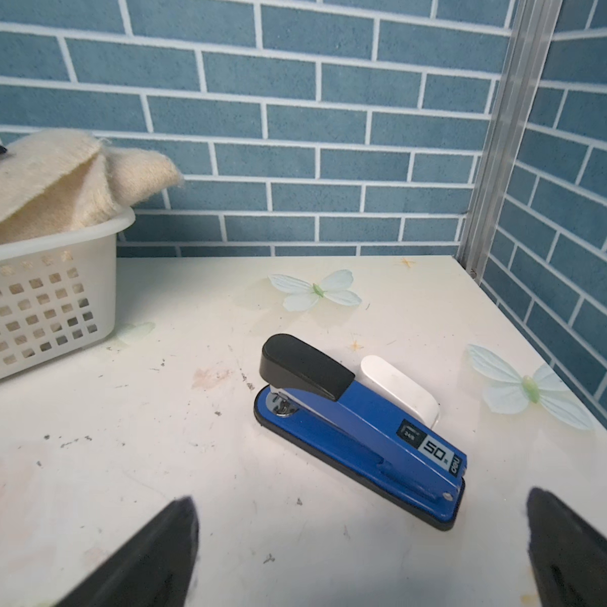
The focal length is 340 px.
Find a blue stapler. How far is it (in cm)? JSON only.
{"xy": [361, 425], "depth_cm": 20.0}
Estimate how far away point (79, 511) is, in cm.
19.0
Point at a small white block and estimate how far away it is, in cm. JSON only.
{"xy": [398, 389], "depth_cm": 23.3}
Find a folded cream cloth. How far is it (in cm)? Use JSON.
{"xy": [19, 178], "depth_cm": 23.8}
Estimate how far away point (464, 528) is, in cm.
20.1
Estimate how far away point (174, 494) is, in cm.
20.2
